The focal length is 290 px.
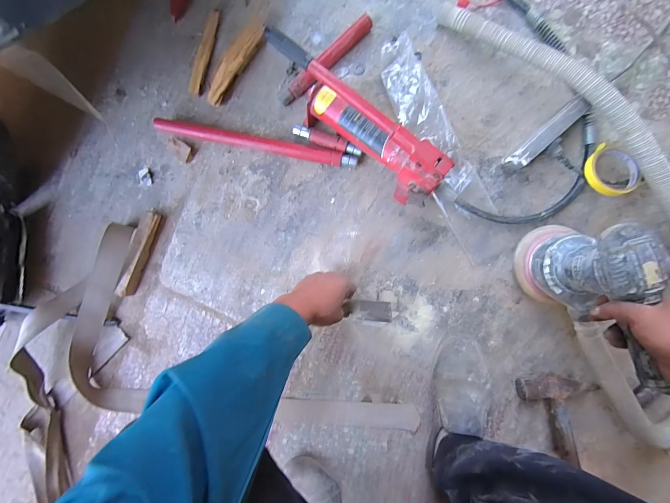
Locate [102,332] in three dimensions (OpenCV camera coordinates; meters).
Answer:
(-0.525, 0.183, 0.661)

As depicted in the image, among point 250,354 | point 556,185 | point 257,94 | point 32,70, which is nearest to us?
point 250,354

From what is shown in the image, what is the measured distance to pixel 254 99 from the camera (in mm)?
641

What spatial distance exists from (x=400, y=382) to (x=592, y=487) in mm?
328

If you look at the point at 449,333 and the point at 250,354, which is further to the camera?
the point at 449,333

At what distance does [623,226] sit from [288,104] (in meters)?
0.610

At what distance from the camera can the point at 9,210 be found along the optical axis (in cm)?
64.6

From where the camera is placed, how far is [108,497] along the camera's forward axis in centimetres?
19.3

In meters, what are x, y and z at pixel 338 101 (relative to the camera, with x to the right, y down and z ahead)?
(0.006, -0.272, 0.531)

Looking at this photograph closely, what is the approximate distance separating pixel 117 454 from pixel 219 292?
43.0 centimetres

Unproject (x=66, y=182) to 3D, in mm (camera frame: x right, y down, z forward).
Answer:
(-642, -166, 700)

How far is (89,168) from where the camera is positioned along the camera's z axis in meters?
0.687

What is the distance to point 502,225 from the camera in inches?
22.52

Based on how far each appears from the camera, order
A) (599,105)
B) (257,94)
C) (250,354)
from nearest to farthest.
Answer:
(250,354) → (599,105) → (257,94)

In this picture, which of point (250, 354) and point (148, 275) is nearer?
point (250, 354)

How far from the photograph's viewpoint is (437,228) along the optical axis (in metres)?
0.589

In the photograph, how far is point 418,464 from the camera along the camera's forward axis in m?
0.579

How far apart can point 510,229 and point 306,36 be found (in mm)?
587

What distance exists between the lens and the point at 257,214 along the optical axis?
2.080 feet

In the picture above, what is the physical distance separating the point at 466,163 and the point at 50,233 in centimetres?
95.8

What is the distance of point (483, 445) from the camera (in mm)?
434

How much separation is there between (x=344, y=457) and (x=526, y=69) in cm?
86.4

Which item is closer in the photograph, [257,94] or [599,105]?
[599,105]
